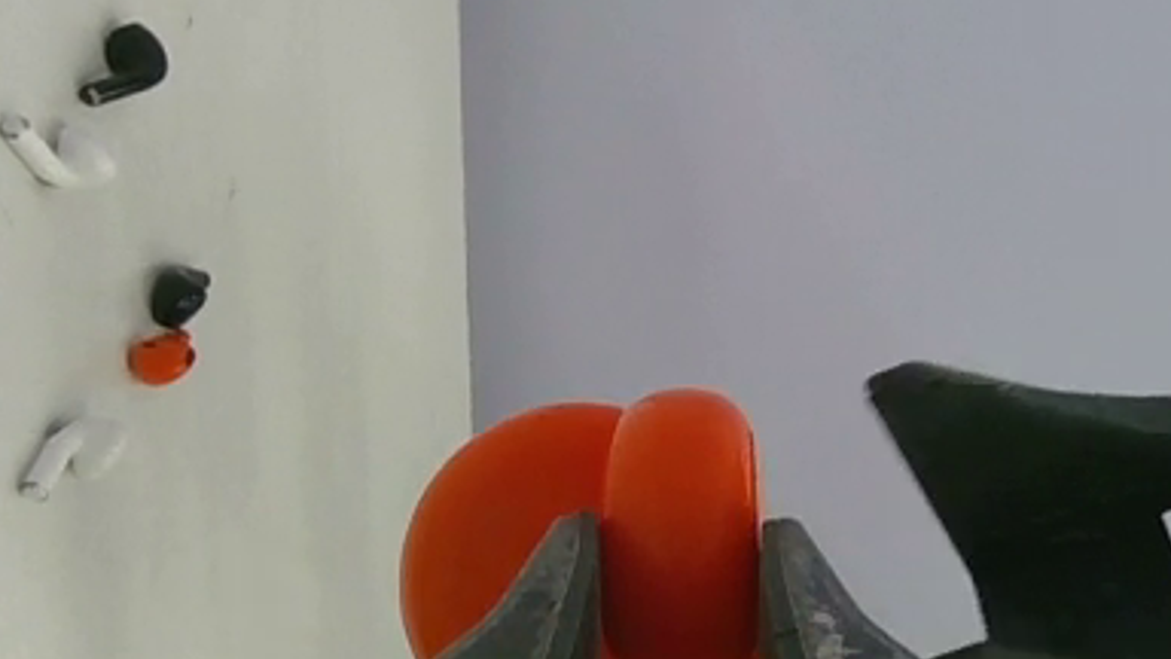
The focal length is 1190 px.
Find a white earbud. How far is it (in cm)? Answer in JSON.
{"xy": [74, 163], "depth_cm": 28.6}
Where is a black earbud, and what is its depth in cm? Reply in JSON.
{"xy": [135, 56], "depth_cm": 31.5}
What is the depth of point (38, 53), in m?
0.28
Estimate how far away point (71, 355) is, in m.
0.30
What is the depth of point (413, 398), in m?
0.63
